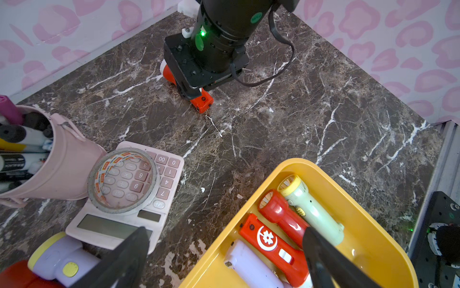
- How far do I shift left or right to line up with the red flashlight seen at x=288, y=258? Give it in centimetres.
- 9.2 centimetres right
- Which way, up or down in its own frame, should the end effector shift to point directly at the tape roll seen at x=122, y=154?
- down
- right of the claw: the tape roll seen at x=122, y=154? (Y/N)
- N
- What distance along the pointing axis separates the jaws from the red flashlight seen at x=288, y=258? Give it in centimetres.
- 7.6 centimetres
